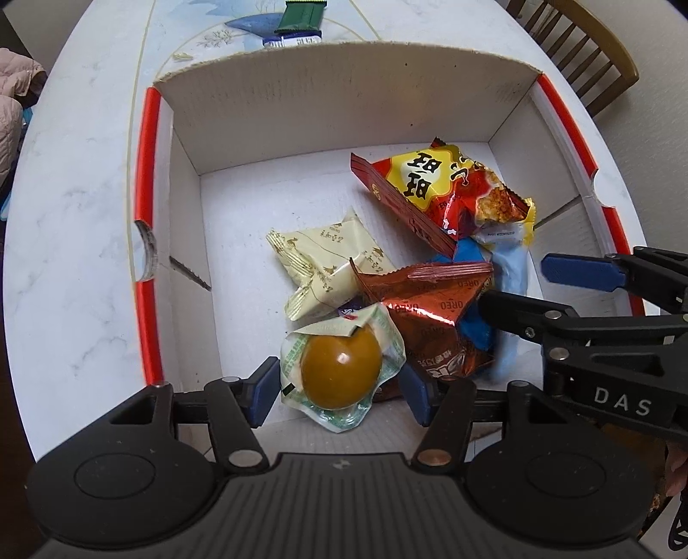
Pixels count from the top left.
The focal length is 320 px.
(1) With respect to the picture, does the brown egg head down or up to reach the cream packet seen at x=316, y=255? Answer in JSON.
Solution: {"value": "up"}
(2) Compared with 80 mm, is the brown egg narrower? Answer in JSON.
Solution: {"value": true}
